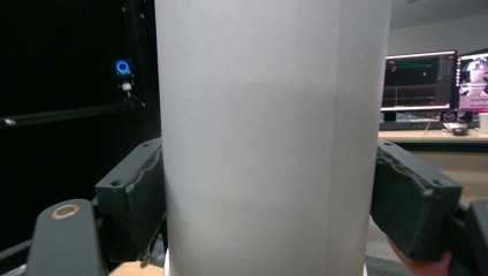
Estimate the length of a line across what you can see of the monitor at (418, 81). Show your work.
Actual size ≈ 34.7 cm
Endpoints: (416, 54), (421, 110)
Apparent size = √((421 - 416)² + (110 - 54)²) = 56 px
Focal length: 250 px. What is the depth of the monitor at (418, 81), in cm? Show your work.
Depth = focal length × actual size / apparent size = 250 × 34.7 / 56 = 154.9 cm
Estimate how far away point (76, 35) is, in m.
1.167
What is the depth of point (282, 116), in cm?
5.5
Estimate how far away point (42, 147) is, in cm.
102.3
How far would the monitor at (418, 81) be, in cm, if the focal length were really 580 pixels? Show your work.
Depth = focal length × actual size / apparent size = 580 × 34.7 / 56 = 359.4 cm
